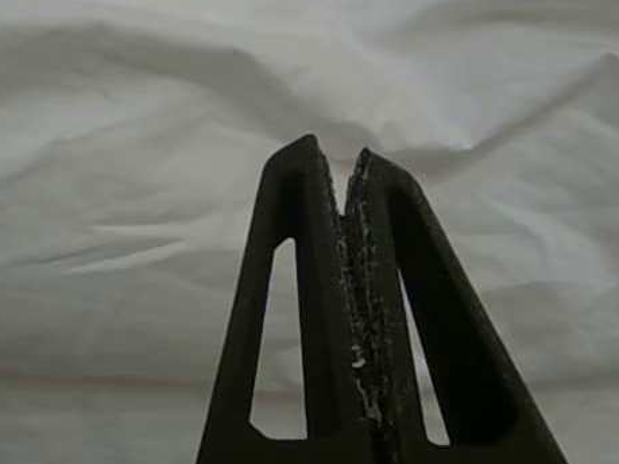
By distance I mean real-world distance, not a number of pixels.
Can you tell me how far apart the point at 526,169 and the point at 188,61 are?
0.12m

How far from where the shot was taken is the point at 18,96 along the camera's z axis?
25.5 centimetres

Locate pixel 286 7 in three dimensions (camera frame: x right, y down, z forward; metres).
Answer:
(-0.008, -0.076, 0.292)

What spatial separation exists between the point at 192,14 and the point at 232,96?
2.9cm

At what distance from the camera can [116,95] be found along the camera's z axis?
26.6 cm

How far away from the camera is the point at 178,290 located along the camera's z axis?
0.29m

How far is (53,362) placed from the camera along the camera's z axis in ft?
1.01

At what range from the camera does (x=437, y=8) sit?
301 millimetres

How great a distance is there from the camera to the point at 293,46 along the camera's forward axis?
283mm

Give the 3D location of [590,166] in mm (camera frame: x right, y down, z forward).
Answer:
(97, -23, 308)

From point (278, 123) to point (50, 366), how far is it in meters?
0.12

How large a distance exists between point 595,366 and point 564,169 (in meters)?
0.09

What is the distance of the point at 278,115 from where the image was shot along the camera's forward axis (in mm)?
284

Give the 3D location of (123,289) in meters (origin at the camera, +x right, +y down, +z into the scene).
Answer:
(-0.062, 0.019, 0.287)

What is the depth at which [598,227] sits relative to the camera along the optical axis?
314mm

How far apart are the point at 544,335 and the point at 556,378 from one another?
3.3 cm

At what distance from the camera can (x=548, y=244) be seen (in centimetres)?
31.8
